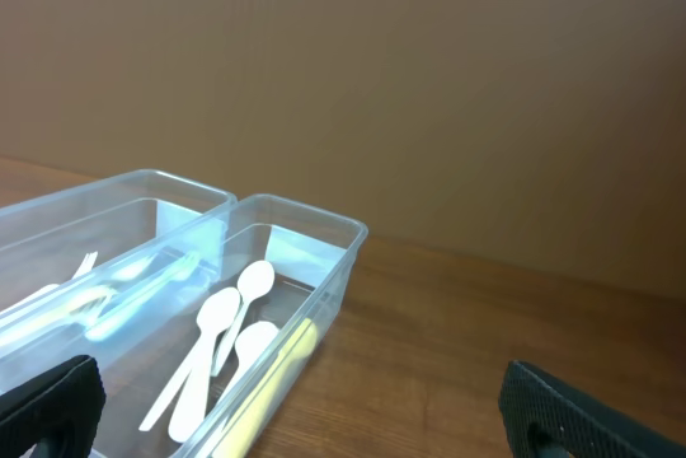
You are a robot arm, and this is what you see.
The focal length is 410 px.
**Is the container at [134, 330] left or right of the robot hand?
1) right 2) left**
2

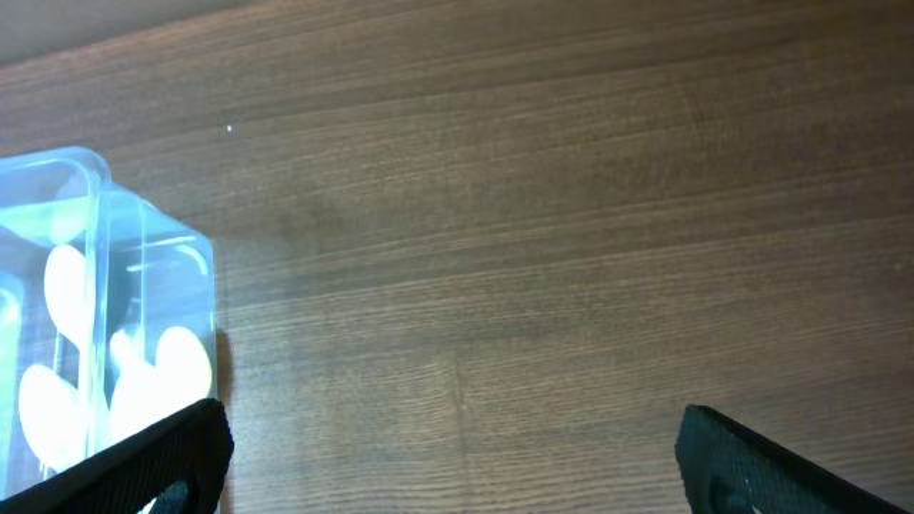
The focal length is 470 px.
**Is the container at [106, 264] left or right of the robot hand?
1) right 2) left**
2

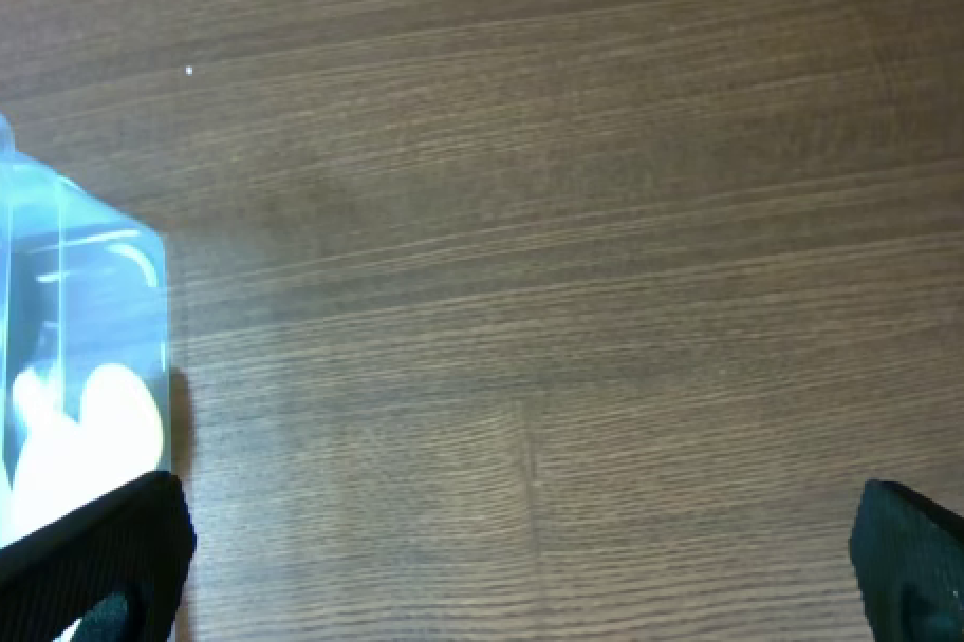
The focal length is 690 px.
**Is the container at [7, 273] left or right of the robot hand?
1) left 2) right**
1

